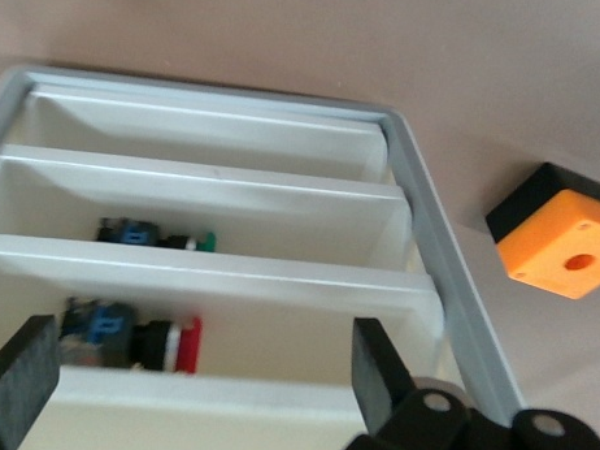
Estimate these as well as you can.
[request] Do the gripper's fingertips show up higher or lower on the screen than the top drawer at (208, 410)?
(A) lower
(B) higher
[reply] (B) higher
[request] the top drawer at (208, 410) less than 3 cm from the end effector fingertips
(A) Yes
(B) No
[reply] (B) No
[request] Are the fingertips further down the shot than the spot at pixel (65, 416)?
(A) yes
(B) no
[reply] (B) no
